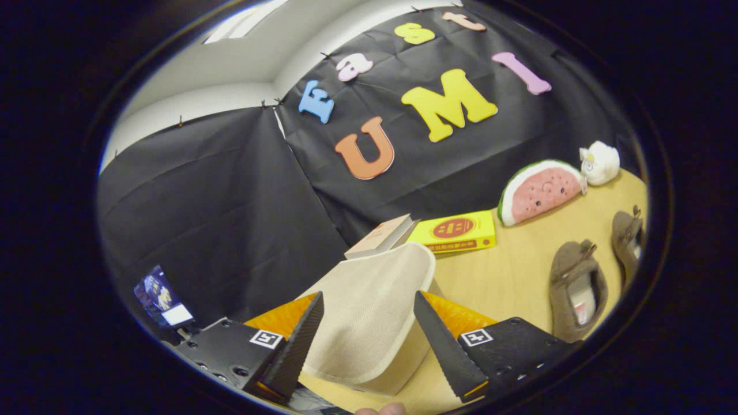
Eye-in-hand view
point x=437, y=278 depth estimate ... 40.3 centimeters
camera distance difference point x=313, y=177 vs the table at x=507, y=270 ... 83.1 centimeters
farther from camera (point x=357, y=208 vs point x=505, y=112) ... Point x=357, y=208
point x=380, y=222 camera range ... 100.7 centimeters
depth order point x=400, y=94 vs point x=267, y=177 - farther ... Point x=267, y=177
3D dist the table at x=507, y=270 to point x=380, y=222 ... 76.2 centimeters
